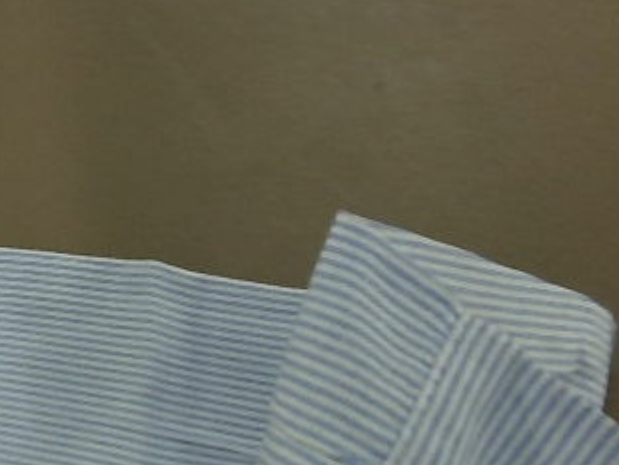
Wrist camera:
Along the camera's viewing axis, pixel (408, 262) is 19.4 cm out.
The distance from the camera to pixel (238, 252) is 27.0 cm.
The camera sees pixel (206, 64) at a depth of 28.6 cm.
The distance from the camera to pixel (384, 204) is 26.7 cm.
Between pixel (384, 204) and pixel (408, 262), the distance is 7.4 cm.
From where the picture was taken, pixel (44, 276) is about 27.7 cm away.
